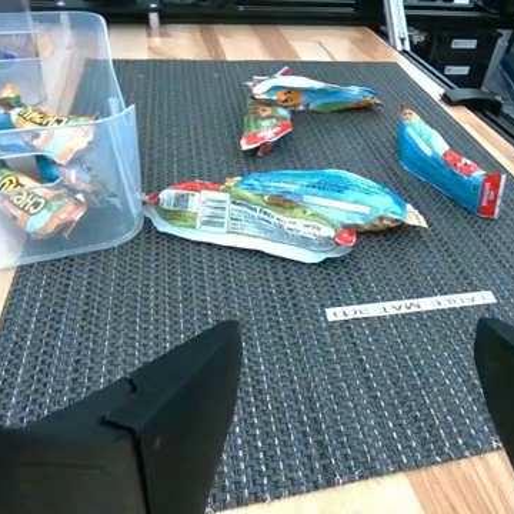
<question>Is the gripper more to the left than the wrapper at (474, 186) is? Return a boolean.</question>
<answer>True</answer>
<question>Distance the end effector must still advance to draw level with the wrapper at (474, 186) (cm)?</question>
<answer>Around 23.4 cm.</answer>
